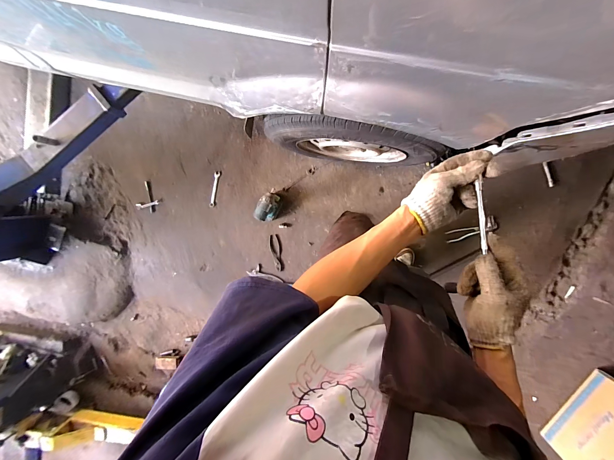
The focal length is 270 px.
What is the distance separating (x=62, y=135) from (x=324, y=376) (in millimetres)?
1482

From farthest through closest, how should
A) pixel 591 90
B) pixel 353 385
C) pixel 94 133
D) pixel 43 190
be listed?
pixel 43 190 → pixel 94 133 → pixel 591 90 → pixel 353 385

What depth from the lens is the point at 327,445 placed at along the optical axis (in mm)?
184

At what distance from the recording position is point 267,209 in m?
1.205

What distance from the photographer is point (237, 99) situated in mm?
630

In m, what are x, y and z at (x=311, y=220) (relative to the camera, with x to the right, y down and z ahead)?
(0.024, -0.054, 1.490)

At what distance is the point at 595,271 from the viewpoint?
4.856 ft

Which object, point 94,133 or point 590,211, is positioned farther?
point 590,211

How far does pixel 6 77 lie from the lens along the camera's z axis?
69.76 inches

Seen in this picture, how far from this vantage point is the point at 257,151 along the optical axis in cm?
146.6

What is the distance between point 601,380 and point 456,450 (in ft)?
6.396

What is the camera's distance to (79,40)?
52.4cm

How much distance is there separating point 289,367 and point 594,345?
2.094 m

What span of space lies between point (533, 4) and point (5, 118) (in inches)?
104.52

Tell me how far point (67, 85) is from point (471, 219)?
7.732ft

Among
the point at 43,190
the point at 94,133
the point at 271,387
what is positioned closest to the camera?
the point at 271,387

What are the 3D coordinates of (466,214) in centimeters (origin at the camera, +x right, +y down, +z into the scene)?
(84.0, -8.3, 142.9)

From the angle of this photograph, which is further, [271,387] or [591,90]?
[591,90]

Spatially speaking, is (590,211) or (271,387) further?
(590,211)

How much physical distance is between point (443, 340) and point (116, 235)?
1.909 meters

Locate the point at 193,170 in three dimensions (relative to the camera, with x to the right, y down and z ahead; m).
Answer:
(-0.651, -0.344, 1.558)

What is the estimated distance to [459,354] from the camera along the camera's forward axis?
0.319 m

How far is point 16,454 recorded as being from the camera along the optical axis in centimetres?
148.2
